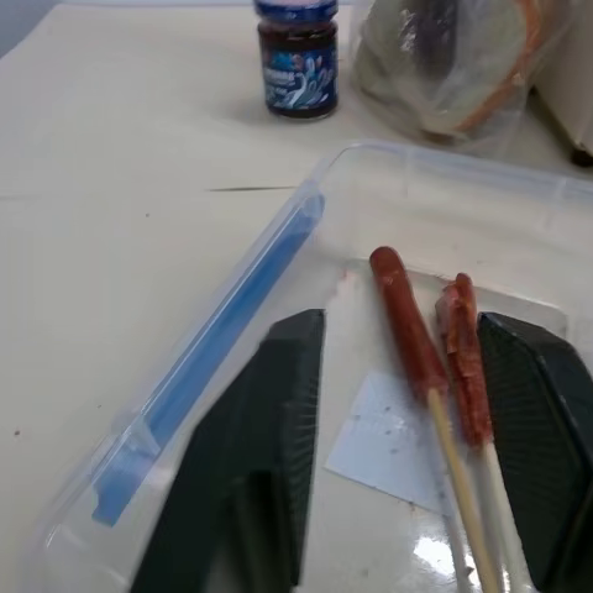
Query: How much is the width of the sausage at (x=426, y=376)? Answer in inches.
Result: 0.6
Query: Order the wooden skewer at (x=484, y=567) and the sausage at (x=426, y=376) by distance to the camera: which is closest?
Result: wooden skewer
